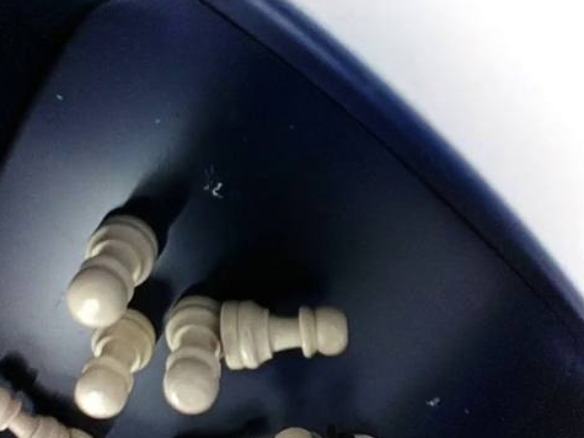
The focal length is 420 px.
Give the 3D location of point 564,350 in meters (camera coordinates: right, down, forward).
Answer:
(0.094, 0.044, 0.120)

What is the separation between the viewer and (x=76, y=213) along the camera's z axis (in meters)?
0.088

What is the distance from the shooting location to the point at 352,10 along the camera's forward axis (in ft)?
0.274

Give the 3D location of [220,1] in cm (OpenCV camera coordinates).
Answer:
(-1.5, -4.5, 7.9)

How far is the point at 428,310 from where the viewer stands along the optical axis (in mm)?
107

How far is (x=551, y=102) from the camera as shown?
3.71 inches

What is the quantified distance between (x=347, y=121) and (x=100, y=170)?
2.16 inches

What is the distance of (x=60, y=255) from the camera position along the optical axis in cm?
9.1

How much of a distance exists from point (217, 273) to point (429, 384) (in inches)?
2.82

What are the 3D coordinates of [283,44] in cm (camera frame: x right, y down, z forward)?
(-0.2, -3.6, 8.3)

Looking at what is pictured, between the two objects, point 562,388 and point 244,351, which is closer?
point 244,351

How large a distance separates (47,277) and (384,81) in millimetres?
92

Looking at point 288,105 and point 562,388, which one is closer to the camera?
point 288,105

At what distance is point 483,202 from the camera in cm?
10.0

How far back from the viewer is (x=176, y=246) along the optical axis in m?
0.094

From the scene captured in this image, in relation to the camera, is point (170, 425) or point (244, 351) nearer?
point (244, 351)

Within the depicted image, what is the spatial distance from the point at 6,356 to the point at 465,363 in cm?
13.6

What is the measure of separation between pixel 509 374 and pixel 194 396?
0.101 metres

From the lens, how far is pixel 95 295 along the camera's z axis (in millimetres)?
67

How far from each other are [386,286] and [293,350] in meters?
0.029

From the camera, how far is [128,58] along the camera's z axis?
7.9cm
